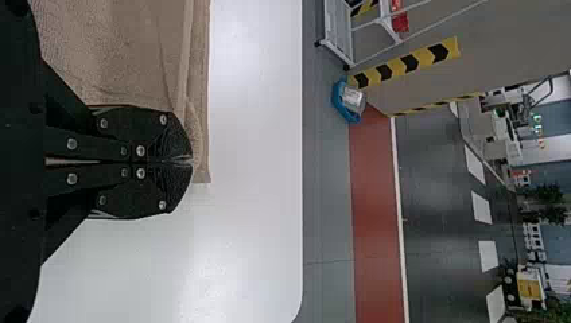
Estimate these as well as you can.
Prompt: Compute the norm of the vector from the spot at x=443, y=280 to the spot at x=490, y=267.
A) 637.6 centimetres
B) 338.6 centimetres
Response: B) 338.6 centimetres

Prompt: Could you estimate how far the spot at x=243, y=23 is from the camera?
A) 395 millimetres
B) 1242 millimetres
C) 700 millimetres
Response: A) 395 millimetres

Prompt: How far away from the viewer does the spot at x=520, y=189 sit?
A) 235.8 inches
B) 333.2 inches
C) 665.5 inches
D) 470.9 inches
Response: D) 470.9 inches

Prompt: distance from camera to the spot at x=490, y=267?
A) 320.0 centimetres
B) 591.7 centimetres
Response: B) 591.7 centimetres

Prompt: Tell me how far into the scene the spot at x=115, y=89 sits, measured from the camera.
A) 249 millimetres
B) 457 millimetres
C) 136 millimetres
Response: A) 249 millimetres

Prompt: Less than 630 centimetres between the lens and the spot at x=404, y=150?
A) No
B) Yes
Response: B) Yes

